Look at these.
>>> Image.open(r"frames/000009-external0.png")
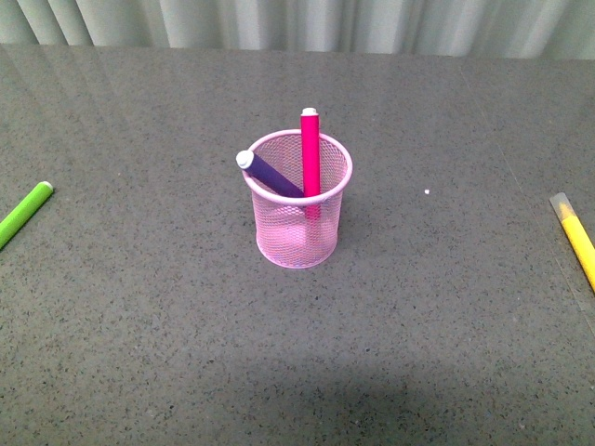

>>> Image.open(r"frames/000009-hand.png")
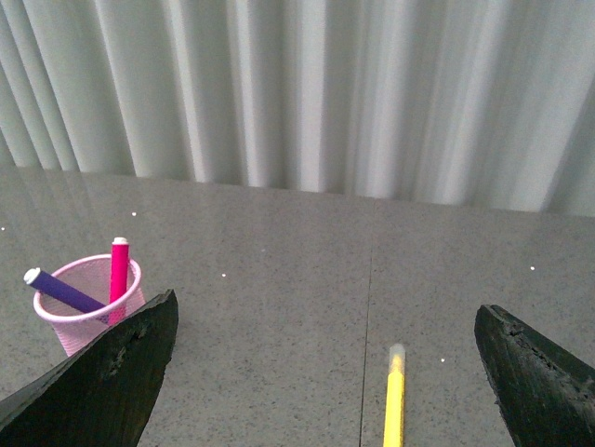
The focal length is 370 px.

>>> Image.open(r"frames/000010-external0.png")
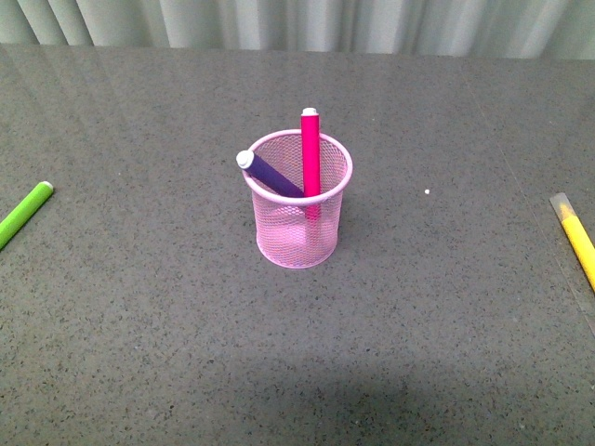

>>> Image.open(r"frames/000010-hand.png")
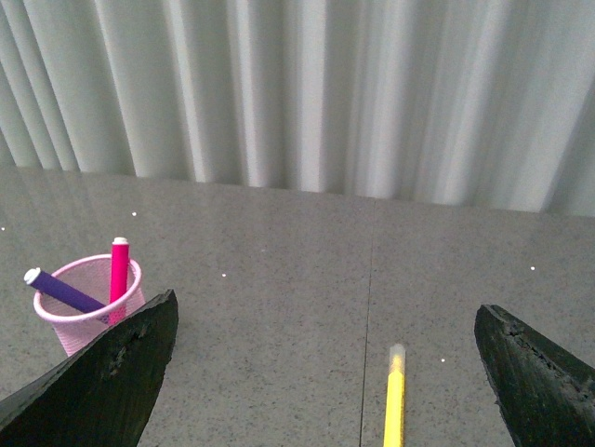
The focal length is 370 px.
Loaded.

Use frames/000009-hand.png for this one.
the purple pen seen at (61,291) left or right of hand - left
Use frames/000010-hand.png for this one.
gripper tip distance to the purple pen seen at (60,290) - 29.7 centimetres
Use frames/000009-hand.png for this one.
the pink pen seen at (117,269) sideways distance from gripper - 17.0 centimetres left
